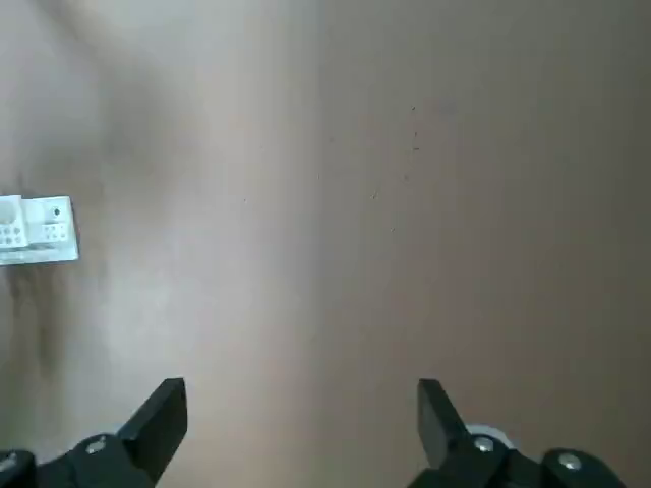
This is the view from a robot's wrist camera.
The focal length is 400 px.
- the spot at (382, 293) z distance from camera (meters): 0.596
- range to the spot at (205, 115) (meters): 0.586
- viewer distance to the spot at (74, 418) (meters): 0.659
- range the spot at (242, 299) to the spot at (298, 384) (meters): 0.162
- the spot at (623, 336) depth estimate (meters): 0.579
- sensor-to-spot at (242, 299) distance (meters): 0.613
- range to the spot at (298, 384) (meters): 0.622
